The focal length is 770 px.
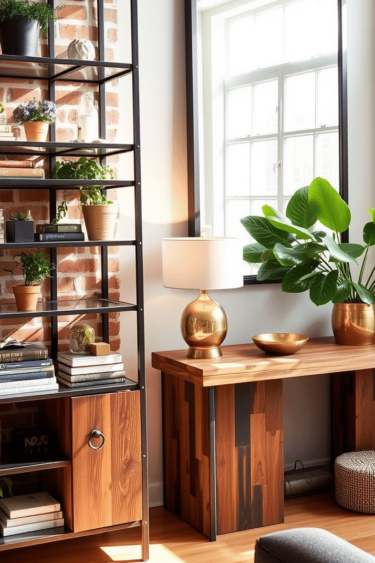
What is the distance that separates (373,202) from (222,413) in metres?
1.54

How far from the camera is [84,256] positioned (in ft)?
10.8

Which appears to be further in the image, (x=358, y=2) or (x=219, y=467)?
(x=358, y=2)

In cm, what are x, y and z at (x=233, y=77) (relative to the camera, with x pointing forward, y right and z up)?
(358, 22, 95)

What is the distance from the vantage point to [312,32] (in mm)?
3790

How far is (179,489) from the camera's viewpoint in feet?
11.3

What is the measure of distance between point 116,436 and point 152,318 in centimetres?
71

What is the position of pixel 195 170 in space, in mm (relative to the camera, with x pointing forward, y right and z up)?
(3502, 35, 506)

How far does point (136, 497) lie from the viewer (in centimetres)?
302

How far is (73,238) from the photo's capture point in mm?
2910

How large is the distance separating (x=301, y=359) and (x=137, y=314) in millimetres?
769

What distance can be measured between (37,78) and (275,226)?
1246mm

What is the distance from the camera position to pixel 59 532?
293cm

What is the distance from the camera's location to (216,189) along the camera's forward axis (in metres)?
3.59

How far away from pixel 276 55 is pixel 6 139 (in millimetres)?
1559

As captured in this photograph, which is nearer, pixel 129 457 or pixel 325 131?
pixel 129 457

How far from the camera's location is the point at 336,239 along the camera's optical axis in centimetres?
392

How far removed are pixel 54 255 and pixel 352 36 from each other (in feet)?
6.47

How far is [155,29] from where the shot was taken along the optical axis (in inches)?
135

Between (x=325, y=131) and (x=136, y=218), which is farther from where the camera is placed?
(x=325, y=131)

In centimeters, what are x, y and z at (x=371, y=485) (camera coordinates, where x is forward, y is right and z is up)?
(344, 80, -88)
